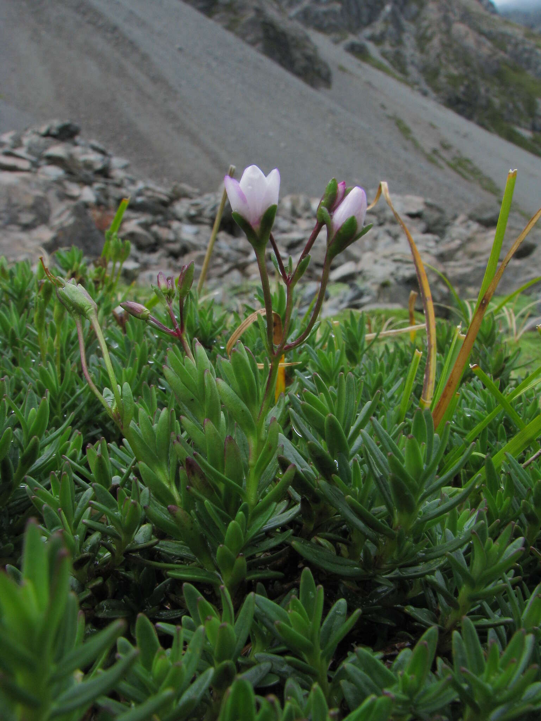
In reality, the dried yellow grass blade located at (424, 297) is 0.2 centimeters wide.
From the image, the width of the flower bud located at (254, 202) is estimated at 0.8 centimeters.
The flower petal located at (254, 191) and the flower bud located at (254, 202) are 0.2 centimeters apart.
Taking its longest dimension, the flower petal located at (254, 191) measures about 1.0 centimeters.
Of the flower petal located at (254, 191) and the dried yellow grass blade located at (424, 297), the one nearer the lens is the flower petal.
Measured end to end, the flower bud located at (254, 202) is approximately 1.4 centimeters.
